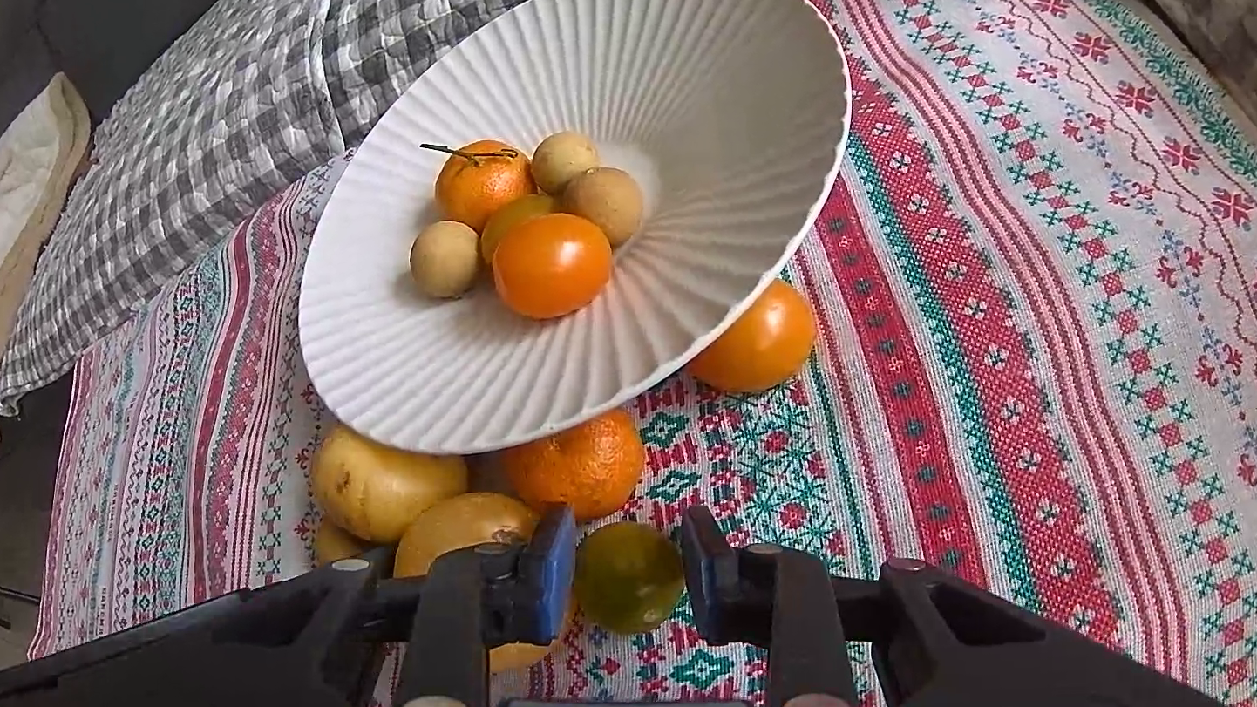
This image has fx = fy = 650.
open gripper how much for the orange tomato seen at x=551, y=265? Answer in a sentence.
For the orange tomato seen at x=551, y=265, the width is 36 mm.
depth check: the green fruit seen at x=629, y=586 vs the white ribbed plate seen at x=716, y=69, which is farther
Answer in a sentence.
Given the green fruit seen at x=629, y=586 and the white ribbed plate seen at x=716, y=69, the farther one from the lens is the white ribbed plate.
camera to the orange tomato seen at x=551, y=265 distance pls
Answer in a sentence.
The camera sees the orange tomato seen at x=551, y=265 at a depth of 185 mm.
